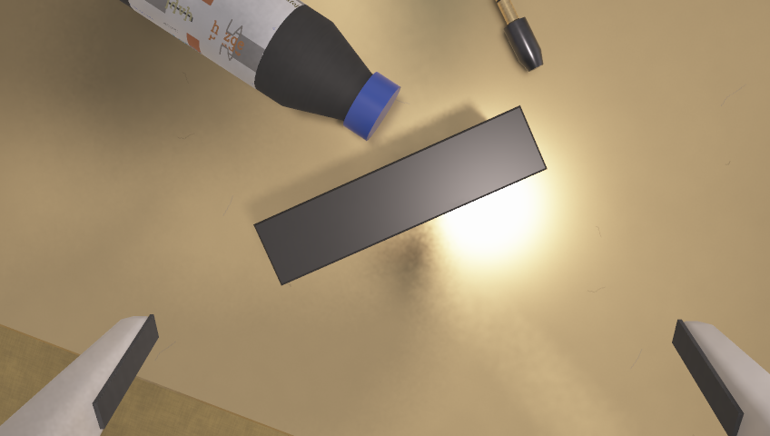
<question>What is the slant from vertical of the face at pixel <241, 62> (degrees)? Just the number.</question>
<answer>45</answer>
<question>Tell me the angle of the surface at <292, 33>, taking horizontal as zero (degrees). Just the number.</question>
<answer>17</answer>
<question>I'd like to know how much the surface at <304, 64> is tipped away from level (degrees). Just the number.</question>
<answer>20</answer>
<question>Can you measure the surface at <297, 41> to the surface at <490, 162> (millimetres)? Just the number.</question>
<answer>103</answer>
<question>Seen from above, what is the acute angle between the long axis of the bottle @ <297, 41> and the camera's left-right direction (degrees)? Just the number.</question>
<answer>33</answer>
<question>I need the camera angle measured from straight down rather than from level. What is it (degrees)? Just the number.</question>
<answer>5</answer>
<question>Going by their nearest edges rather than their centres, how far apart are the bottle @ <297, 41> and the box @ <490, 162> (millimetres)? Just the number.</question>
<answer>16</answer>
